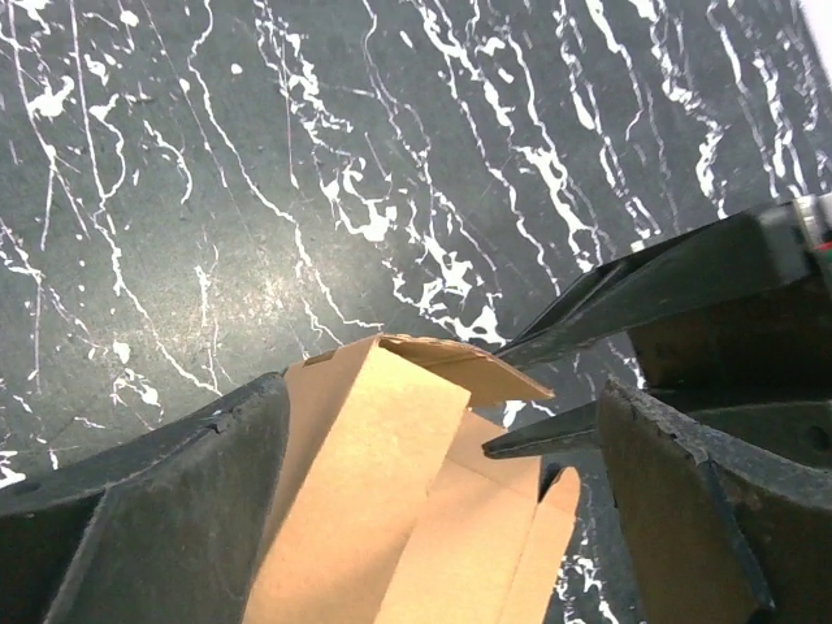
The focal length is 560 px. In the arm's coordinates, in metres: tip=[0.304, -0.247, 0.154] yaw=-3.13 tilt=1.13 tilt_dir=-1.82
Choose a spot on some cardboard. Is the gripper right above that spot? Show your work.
Cardboard: pixel (442, 562)
Going straight down, the gripper lands at: (303, 400)
Error right in the image ≈ 0.075 m
Error up in the image ≈ -0.081 m
Image right, in the arm's axes = (cos(yaw), sin(yaw)) = (cos(-3.13), sin(-3.13)) = (-1.000, -0.012)
Image up, in the arm's axes = (-sin(yaw), cos(yaw)) = (0.012, -1.000)
Move = error right · image right + error up · image up = 0.075 · (-1.000, -0.012) + (-0.081) · (0.012, -1.000) = (-0.076, 0.080) m
New position = tip + move = (0.304, -0.247) + (-0.076, 0.080) = (0.228, -0.167) m
Length of the move = √((-0.076)² + 0.080²) = 0.110 m
Lined up (within 0.02 m)? 0.110 ≥ 0.02, so no
